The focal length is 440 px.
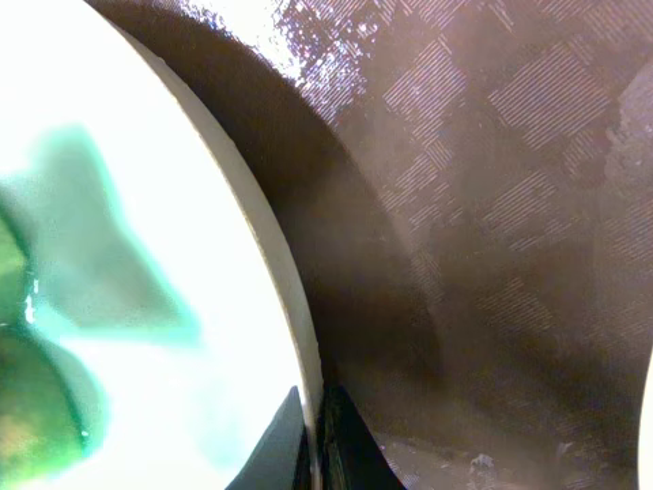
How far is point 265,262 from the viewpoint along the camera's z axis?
0.077 meters

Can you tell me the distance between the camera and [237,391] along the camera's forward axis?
0.105m

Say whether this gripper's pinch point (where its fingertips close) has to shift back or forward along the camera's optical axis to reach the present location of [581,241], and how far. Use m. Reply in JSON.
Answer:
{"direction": "back", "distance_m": 0.024}

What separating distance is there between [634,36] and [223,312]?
0.292 ft

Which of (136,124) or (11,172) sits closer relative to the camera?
(136,124)

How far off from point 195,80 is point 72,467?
12.7cm

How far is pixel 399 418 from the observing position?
9.5 cm

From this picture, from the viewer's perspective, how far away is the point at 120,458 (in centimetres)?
13.1

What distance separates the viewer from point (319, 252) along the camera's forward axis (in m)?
0.093

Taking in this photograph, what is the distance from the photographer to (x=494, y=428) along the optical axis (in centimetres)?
8.6

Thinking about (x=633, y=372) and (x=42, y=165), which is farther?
(x=42, y=165)

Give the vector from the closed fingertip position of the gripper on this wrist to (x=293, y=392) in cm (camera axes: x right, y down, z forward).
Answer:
(-0.4, -0.6, -1.1)

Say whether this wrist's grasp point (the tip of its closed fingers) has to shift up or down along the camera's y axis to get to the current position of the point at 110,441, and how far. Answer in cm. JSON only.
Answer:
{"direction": "down", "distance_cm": 2.5}

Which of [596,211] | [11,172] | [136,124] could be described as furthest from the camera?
[11,172]

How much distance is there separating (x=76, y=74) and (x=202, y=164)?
3.6 cm

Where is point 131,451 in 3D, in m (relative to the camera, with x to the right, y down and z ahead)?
(-0.057, 0.061, 0.128)

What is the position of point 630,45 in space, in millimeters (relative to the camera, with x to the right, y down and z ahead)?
(43, -28, 62)

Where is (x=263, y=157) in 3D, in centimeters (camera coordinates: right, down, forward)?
(-1.3, -1.9, 9.3)

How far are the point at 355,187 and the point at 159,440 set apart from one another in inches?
3.60

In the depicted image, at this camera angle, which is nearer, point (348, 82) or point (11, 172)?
point (348, 82)

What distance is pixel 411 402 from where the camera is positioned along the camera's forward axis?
0.303 feet

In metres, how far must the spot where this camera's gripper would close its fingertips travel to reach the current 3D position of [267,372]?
0.013

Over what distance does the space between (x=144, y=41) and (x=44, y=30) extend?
0.067 feet

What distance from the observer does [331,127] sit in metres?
0.085

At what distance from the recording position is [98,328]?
12.1 centimetres

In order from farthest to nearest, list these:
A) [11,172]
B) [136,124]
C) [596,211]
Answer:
[11,172] → [136,124] → [596,211]

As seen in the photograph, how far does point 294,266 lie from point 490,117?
4.5 centimetres
